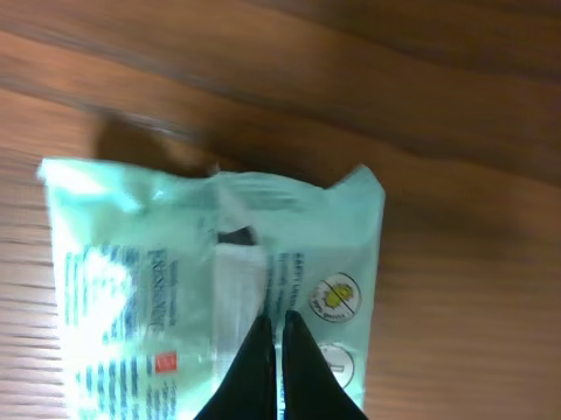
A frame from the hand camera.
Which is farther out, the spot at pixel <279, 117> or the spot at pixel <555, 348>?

the spot at pixel <555, 348>

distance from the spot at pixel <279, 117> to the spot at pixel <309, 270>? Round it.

4 centimetres

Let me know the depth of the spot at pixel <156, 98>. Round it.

10 centimetres

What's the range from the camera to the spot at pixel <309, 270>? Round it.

10 centimetres

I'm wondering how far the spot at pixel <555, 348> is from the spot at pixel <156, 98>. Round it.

15 centimetres

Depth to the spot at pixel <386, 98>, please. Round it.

11 centimetres

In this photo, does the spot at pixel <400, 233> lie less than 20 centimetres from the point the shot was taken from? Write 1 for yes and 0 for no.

1

